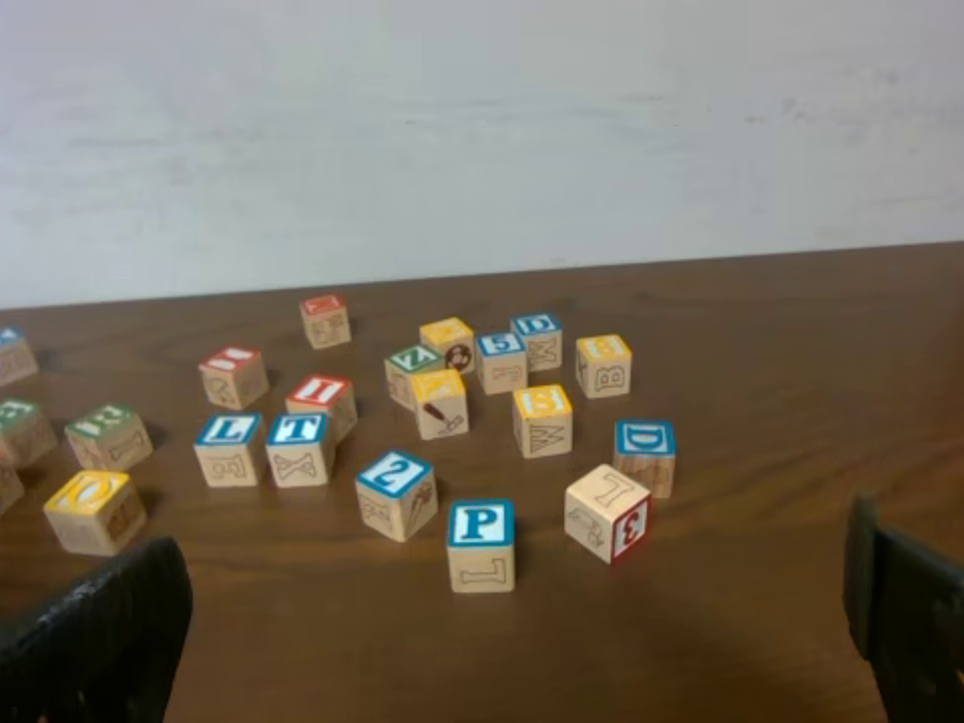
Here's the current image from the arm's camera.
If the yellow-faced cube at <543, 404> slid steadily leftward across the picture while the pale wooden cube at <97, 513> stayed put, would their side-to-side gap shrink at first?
yes
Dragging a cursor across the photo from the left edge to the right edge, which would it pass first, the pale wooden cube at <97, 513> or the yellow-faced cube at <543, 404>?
the pale wooden cube
